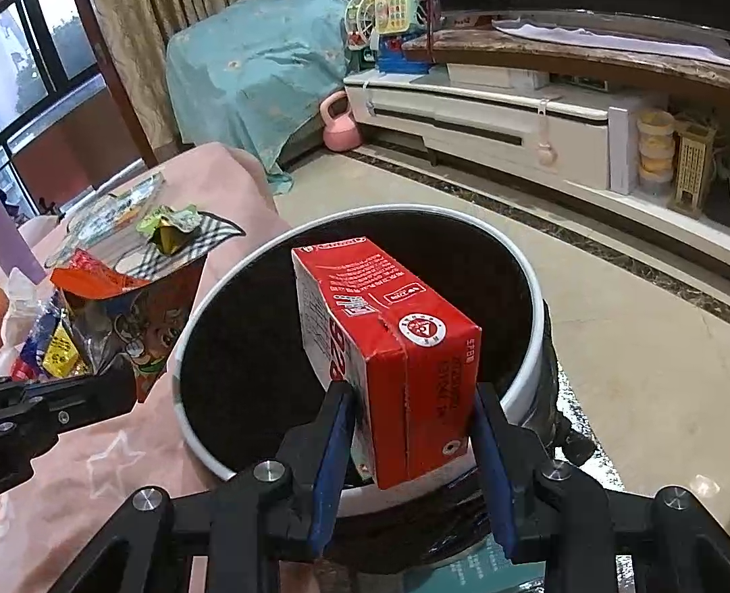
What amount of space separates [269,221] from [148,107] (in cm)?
218.3

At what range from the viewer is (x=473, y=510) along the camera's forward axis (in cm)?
16.7

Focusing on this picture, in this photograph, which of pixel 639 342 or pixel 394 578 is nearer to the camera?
pixel 394 578

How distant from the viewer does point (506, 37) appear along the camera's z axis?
91.0cm

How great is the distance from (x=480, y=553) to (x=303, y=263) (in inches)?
11.82

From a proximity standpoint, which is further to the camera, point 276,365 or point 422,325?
point 276,365

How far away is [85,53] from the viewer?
2569 mm

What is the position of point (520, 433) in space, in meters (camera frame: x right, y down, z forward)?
(0.036, 0.033, 0.089)

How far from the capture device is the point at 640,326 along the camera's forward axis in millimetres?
691

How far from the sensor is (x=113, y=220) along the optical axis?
0.495 m

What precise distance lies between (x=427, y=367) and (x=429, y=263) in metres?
0.186

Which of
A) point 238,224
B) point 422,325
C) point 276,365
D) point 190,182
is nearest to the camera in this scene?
point 422,325

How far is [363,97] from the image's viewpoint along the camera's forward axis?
1.489 meters

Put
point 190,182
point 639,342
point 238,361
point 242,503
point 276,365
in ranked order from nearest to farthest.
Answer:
point 242,503 → point 238,361 → point 276,365 → point 190,182 → point 639,342

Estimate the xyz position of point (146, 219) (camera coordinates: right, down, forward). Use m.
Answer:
(-0.256, -0.087, 0.432)

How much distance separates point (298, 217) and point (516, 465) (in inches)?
55.43

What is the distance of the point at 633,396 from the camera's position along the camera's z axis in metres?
0.601

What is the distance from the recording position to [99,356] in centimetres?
14.4

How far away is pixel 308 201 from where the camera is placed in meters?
1.485

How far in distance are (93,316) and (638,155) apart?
1.000 metres

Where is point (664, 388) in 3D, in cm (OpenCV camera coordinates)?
(52.1, 16.9, 58.2)

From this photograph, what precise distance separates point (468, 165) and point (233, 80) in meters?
1.023

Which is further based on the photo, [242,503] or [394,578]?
[394,578]
